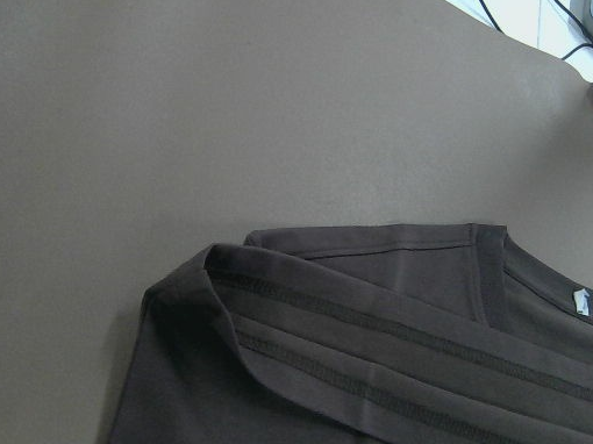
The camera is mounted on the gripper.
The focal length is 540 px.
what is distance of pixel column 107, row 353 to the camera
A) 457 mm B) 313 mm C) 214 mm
C
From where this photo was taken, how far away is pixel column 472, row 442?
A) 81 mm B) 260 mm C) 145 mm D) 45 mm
B
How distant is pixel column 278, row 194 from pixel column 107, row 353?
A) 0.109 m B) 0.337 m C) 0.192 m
A
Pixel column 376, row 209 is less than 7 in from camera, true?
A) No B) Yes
A
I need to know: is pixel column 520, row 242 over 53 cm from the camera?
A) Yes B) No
B
